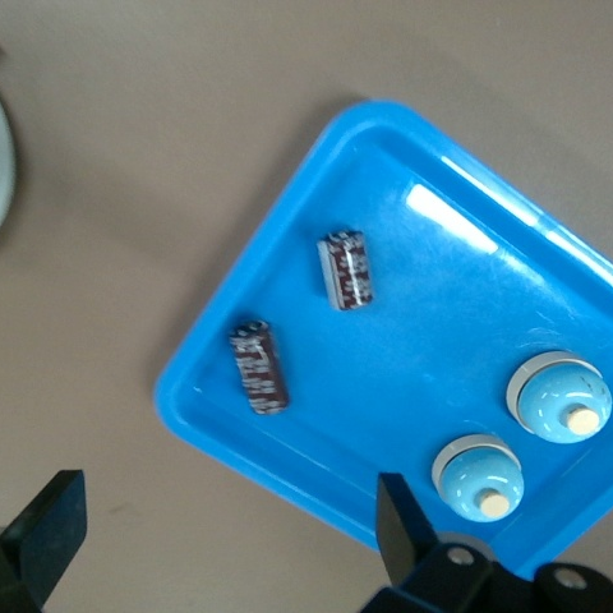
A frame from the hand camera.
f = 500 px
the tray at column 485, row 284 fingertip range (centimeters): 25.4
the capacitor at column 250, row 339 alignment move from the gripper axis (centimeters): right 0.3; up 3.0
forward gap from the gripper tips along the gripper's axis to the capacitor at column 250, row 339 (centimeters): 16.8
